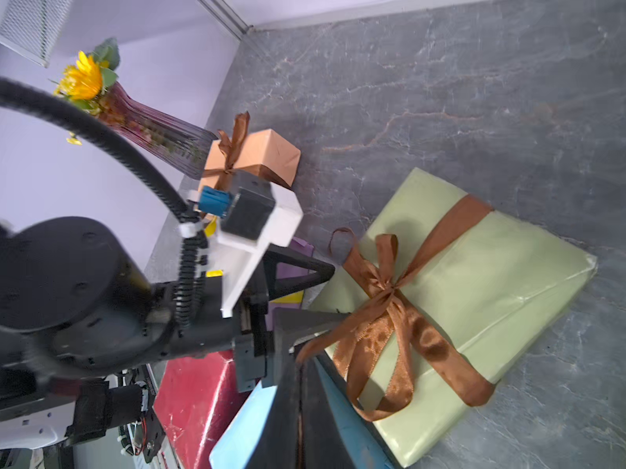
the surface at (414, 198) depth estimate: 220 mm
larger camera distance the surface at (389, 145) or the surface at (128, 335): the surface at (389, 145)
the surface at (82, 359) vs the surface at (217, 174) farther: the surface at (217, 174)
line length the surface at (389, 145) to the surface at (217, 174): 260 mm
